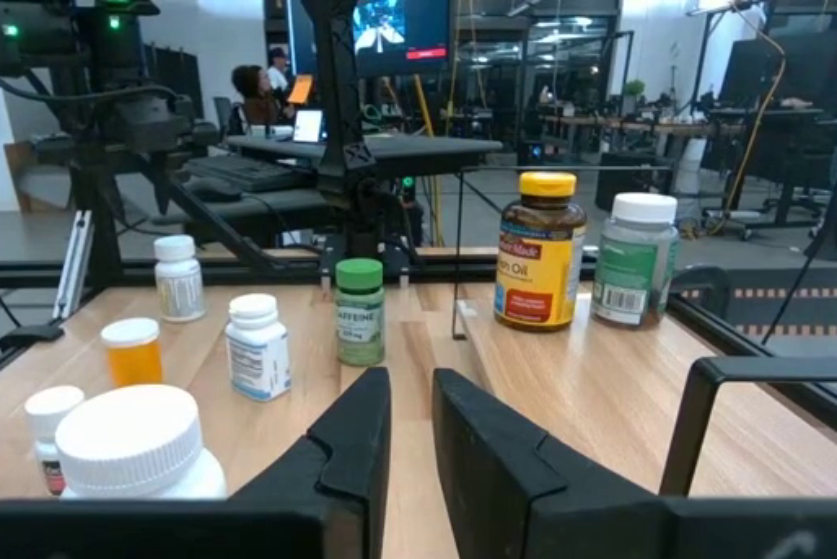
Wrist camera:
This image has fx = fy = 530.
To push the orange vial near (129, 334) away from the bottle near (541, 219), which side of the orange vial does my hand go on, left or right, from the camera's view?
1. left
2. right
2.
To put the orange vial on the opposite side of the bottle near (541, 219) in the camera's view, should it be moved left or right?
1. right
2. left
1.
